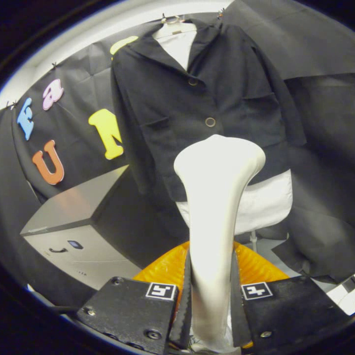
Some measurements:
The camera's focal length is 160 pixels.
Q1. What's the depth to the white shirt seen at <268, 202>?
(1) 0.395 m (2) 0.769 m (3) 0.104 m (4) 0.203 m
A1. (1)

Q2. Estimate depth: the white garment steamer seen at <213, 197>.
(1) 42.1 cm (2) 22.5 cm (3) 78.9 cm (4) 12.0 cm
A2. (4)

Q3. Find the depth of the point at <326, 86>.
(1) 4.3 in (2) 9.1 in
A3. (2)

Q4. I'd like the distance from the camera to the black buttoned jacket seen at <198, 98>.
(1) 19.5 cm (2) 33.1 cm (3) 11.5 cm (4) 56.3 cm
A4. (2)

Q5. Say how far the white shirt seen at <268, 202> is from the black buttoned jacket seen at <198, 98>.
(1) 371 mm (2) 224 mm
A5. (1)

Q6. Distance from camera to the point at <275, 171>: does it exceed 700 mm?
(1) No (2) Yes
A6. (1)

